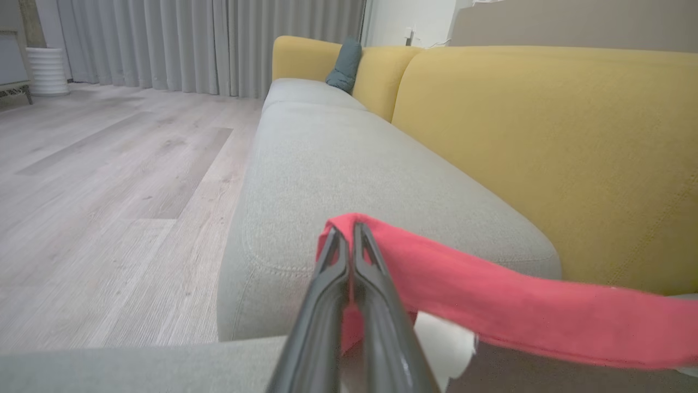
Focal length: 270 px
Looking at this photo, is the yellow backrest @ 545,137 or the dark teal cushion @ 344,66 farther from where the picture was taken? the dark teal cushion
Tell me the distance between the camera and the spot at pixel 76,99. ~213.7 cm
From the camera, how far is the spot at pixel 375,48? ~172.0 cm
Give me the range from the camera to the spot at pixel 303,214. ~39.3 cm
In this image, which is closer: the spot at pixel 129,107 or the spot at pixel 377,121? the spot at pixel 377,121
